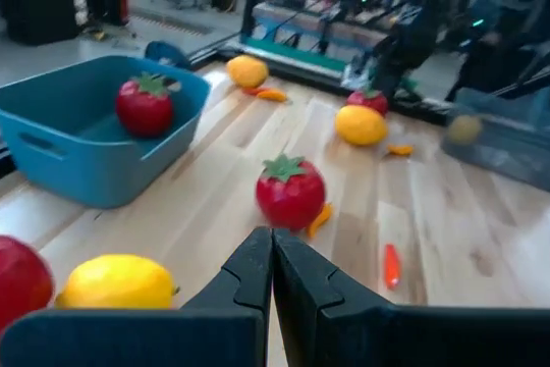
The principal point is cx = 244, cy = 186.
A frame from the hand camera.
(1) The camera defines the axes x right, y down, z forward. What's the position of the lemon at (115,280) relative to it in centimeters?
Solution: [-7.7, 5.7, 19.7]
